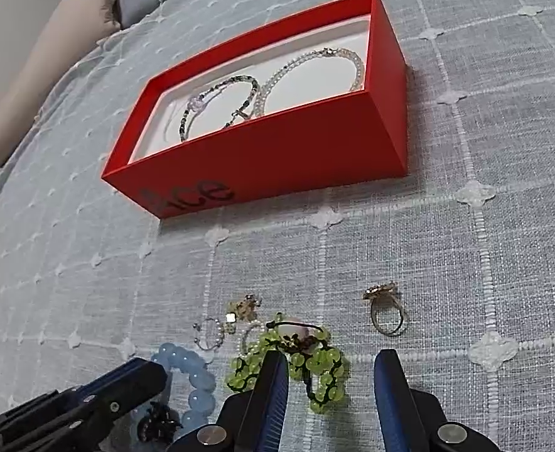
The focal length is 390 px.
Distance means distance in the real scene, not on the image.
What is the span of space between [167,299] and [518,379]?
194mm

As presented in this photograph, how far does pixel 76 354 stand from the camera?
26.1 centimetres

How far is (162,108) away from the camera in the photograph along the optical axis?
0.268m

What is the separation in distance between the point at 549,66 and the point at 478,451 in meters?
0.201

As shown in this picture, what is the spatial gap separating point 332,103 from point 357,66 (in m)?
0.051

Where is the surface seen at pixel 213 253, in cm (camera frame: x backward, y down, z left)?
(-22.5, 1.6, 3.7)

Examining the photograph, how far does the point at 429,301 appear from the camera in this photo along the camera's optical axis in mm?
142

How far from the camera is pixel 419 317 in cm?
14.1

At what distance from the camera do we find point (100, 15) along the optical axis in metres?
0.716

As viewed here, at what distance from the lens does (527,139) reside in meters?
0.152

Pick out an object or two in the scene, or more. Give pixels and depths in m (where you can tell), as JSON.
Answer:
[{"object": "red box", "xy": [269, 173], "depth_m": 0.200}, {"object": "beige pillow", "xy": [43, 60], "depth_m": 0.767}, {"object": "gold ring", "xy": [385, 308]}, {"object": "green bracelet", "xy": [325, 374]}]

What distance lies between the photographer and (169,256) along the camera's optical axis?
24.7cm

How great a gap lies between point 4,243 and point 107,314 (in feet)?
1.458

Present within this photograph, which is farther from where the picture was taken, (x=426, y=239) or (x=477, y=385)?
(x=426, y=239)

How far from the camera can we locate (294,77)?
207 mm

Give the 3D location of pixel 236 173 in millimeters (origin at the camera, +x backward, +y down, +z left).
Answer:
(-206, -28, 22)

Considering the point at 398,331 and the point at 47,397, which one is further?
the point at 47,397

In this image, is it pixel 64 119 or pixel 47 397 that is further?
pixel 64 119
